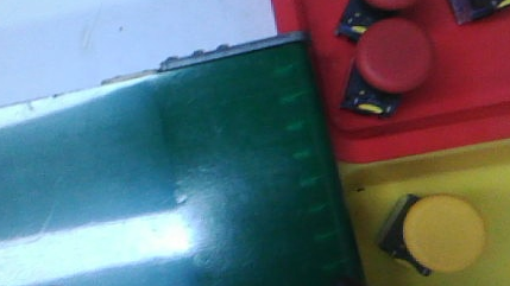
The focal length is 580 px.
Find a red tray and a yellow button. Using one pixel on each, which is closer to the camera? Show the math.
Red tray: at (502, 81), depth ≈ 35.7 cm
Yellow button: at (444, 229), depth ≈ 28.0 cm
Comparison: 28.0 < 35.7
Closer to the camera: yellow button
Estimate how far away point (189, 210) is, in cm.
29.9
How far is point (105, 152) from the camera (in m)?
0.305
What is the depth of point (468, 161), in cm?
34.8
